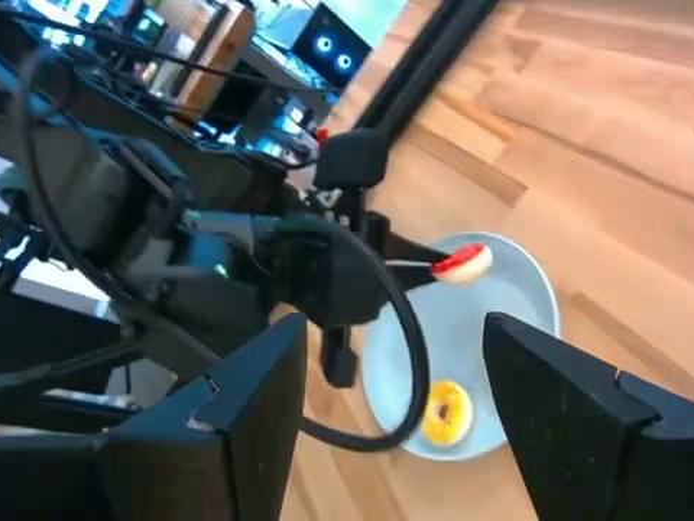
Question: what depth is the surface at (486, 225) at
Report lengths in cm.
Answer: 41.8 centimetres from the camera.

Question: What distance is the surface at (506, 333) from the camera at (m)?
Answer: Close to 0.097 metres.

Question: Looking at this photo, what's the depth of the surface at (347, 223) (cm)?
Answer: It's roughly 32.9 centimetres from the lens.

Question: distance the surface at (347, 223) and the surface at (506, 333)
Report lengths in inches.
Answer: Around 9.3 inches, point to point.

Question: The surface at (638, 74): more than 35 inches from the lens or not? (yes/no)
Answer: No.

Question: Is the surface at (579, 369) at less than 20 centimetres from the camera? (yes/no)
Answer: Yes.

